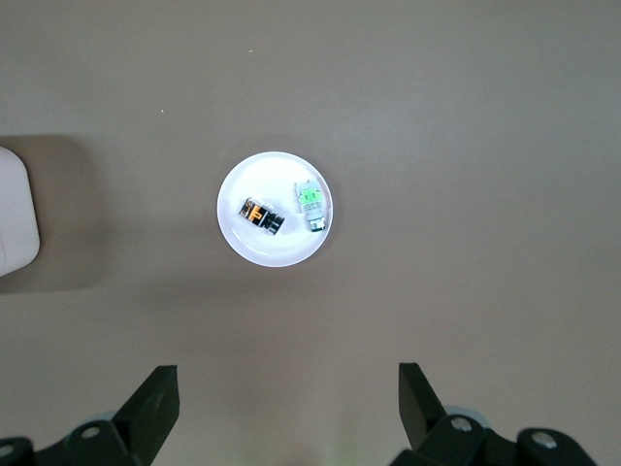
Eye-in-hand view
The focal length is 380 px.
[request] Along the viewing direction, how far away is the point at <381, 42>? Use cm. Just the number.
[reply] 57.3
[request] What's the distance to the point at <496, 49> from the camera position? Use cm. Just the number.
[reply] 57.5
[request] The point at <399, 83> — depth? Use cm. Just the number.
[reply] 58.3
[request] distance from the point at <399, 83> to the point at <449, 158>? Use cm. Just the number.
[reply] 14.3
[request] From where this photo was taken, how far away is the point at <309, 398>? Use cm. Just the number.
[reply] 67.4
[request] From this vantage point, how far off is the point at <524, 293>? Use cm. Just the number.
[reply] 64.3
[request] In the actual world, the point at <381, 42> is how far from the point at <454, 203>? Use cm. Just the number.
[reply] 27.8
